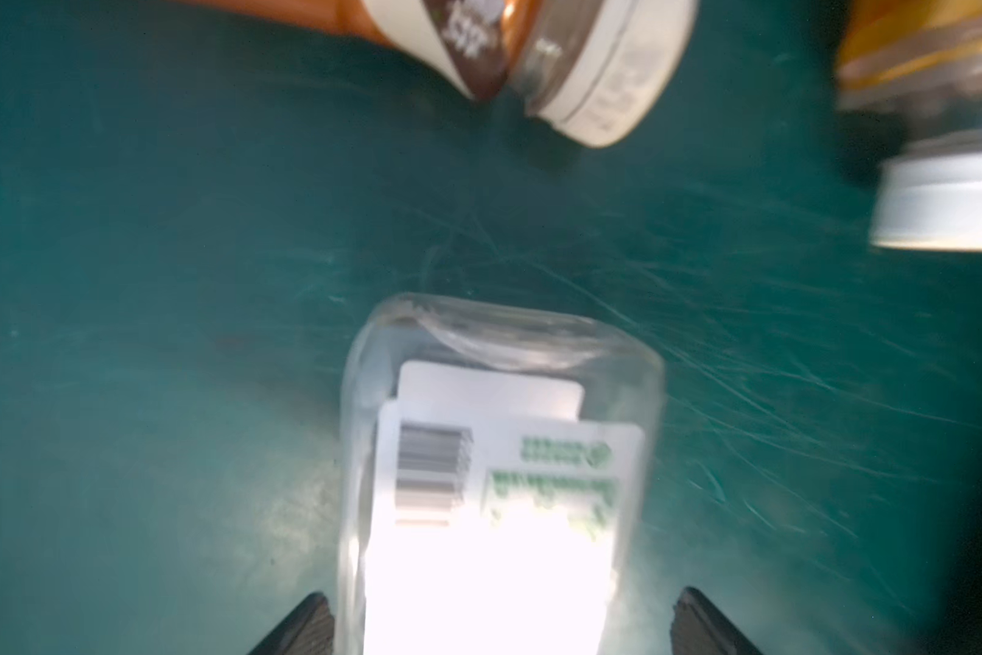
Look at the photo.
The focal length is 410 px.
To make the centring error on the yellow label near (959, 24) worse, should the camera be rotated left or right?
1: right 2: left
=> 2: left
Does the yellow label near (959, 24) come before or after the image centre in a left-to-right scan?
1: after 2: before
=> 1: after
